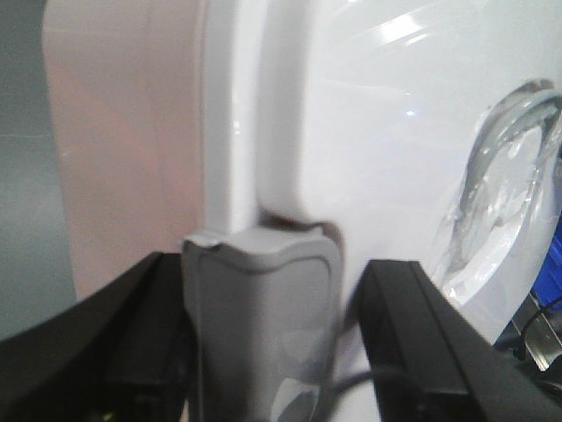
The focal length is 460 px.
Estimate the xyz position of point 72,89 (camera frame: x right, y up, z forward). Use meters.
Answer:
(-0.054, 0.031, 0.118)

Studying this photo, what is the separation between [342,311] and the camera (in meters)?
0.11

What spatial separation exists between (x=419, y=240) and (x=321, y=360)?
59mm

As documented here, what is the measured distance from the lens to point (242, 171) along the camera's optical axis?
0.294 ft

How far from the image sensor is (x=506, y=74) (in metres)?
0.16

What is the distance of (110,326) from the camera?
0.267 ft

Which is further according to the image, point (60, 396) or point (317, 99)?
point (317, 99)

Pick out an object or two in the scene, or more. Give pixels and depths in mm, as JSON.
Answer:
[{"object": "grey latch", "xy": [260, 360], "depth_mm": 95}]

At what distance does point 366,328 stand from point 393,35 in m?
0.07

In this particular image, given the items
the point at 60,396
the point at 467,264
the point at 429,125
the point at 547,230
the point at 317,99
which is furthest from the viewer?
the point at 547,230

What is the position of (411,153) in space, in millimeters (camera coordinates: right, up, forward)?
(34, 15, 118)

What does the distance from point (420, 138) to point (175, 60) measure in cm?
6.5

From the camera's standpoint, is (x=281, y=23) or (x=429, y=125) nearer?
(x=281, y=23)

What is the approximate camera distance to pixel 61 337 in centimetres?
7.6

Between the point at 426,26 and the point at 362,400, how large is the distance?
0.12m

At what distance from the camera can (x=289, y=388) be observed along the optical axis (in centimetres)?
10.7

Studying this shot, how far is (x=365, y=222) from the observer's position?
4.51 inches

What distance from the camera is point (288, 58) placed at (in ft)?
0.27
